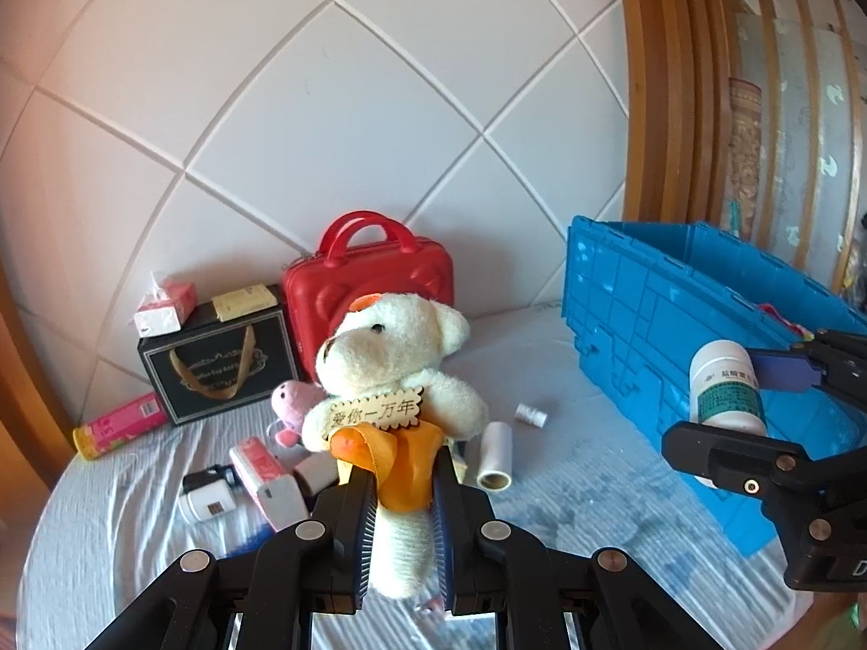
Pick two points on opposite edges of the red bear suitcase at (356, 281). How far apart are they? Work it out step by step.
Real size ≈ 28.9 cm
Edge pixels: (289, 317), (433, 241)
Apparent size = √((433 − 289)² + (317 − 241)²) = 163 px
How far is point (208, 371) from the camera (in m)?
0.614
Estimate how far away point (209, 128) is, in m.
0.520
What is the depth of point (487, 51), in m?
0.604
